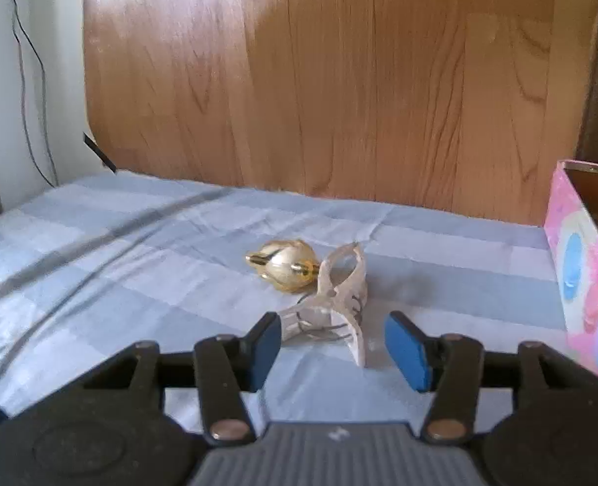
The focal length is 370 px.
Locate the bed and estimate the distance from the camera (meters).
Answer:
(83, 251), 0.331 meters

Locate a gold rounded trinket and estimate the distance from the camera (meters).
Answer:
[287,271], 0.240 meters

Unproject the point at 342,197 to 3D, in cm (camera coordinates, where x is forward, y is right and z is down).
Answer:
(42.9, 5.1, -5.4)

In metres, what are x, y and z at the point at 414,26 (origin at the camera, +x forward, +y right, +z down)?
(0.293, 0.106, -0.209)

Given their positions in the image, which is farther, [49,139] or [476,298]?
[49,139]

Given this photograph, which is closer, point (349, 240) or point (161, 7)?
point (349, 240)

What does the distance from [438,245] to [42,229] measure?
0.47m

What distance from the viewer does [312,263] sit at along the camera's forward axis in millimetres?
240

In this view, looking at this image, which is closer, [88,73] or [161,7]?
[161,7]

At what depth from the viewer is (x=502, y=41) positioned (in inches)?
10.55

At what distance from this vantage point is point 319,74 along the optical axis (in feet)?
1.17

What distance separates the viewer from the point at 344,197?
16.86 inches

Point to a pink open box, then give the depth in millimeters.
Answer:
[590,290], 149 millimeters

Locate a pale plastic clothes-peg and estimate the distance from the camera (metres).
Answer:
(336, 310), 0.196 metres

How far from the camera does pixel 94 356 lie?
0.668 feet

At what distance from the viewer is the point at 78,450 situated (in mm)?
46

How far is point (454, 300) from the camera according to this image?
0.749ft

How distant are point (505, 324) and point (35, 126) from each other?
0.86m

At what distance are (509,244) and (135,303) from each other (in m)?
0.32

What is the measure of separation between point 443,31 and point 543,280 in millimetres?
244

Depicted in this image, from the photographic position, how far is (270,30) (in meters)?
0.35
